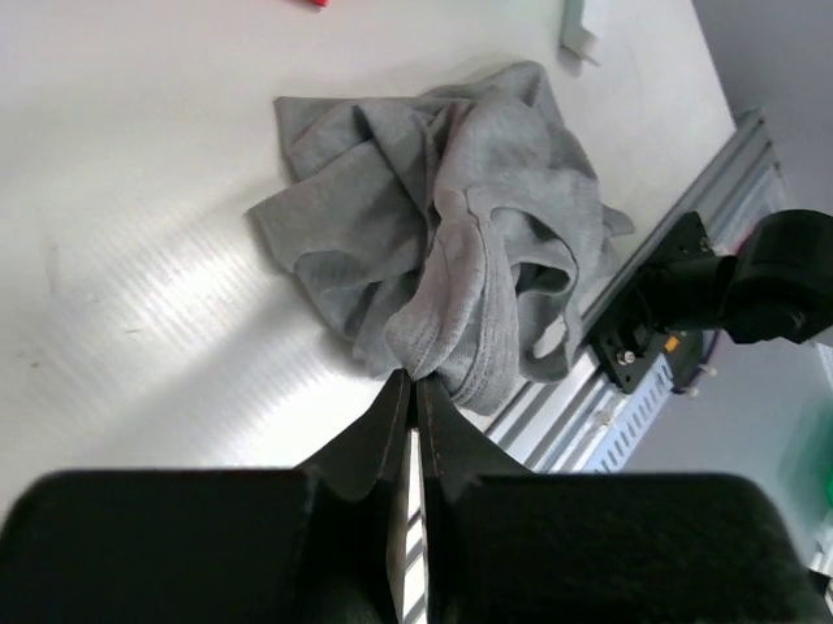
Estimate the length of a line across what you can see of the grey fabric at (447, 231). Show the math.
Actual span ~ 20.0 cm
Edge pixels: (372, 99), (531, 379)
Span in the image = sqrt((531 - 372)**2 + (379 - 99)**2) = 322 px
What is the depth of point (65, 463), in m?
0.222
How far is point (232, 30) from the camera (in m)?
0.265
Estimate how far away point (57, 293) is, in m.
0.222
